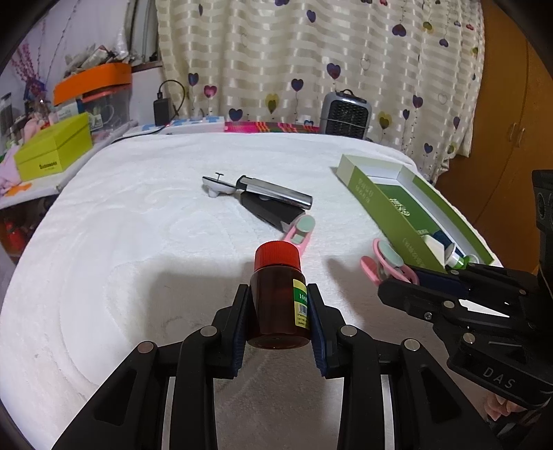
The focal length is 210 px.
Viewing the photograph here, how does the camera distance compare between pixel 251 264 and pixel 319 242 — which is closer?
pixel 251 264

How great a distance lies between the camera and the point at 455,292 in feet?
0.334

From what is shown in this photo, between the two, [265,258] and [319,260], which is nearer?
[265,258]

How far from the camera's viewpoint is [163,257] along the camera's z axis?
0.544 ft

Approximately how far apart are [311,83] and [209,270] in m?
0.690

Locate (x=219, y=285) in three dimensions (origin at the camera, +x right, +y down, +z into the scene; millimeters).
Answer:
(-43, 39, 157)

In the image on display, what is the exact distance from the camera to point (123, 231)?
178 mm

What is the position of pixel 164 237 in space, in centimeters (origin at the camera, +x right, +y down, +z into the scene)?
(-10.5, 0.3, 18.1)

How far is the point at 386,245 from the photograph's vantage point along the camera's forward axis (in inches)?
5.14

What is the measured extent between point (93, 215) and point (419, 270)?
330 millimetres

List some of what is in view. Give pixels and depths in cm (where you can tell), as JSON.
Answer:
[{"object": "wooden cabinet", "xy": [512, 121]}, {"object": "small white gadget", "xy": [218, 185], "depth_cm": 22.1}, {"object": "grey heater", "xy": [346, 116], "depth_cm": 41.8}, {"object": "red cap", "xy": [278, 255], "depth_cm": 11.4}, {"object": "lime box", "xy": [52, 152]}]

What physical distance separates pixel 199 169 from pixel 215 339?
259 millimetres

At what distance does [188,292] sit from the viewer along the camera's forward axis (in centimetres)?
14.8

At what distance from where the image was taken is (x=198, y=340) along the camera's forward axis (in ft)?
0.229

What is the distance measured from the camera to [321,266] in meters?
0.184

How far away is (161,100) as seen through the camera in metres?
0.365

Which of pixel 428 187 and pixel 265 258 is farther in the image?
pixel 428 187

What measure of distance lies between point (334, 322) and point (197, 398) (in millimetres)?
61
